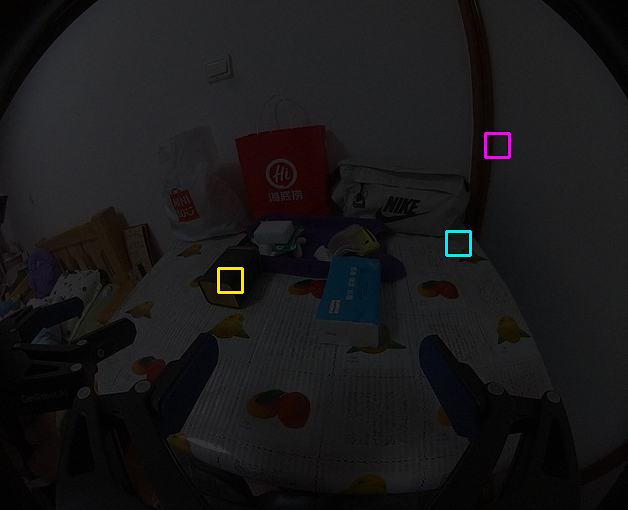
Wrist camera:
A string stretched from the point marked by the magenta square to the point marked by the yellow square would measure 80.8 centimetres.
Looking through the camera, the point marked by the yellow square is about 40.7 centimetres away.
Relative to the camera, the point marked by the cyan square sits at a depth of 55.0 centimetres.
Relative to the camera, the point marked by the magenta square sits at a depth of 52.0 centimetres.
